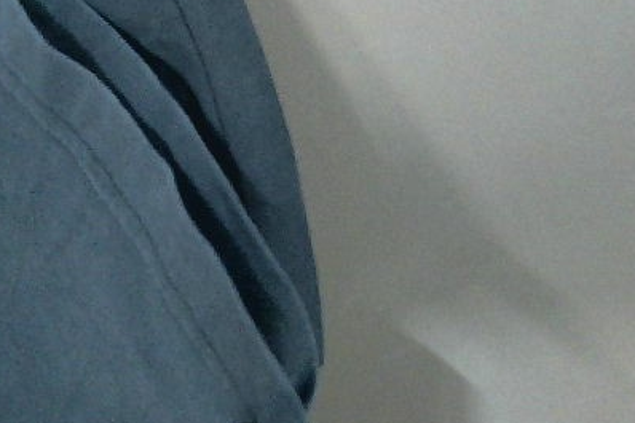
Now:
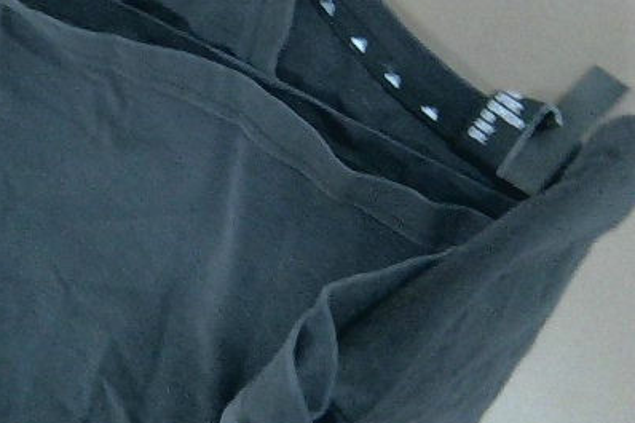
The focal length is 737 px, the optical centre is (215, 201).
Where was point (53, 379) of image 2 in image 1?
out of view
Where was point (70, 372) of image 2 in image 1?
out of view
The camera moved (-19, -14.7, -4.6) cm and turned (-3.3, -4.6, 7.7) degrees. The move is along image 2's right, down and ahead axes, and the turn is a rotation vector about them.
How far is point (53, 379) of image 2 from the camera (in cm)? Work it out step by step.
In image 1: out of view, so can't triangulate
Depth by eye ≈ 36.4 cm
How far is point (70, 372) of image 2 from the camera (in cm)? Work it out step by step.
In image 1: out of view, so can't triangulate
Depth by eye ≈ 36.0 cm
